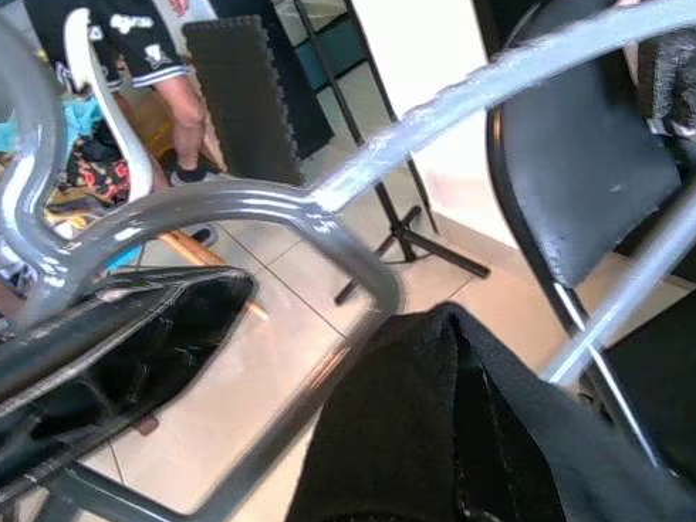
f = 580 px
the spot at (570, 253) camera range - 47.6cm
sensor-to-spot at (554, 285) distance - 48.1cm
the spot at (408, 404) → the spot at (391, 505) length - 1.7cm
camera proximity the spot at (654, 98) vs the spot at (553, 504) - the spot at (553, 504)
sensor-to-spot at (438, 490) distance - 6.7cm
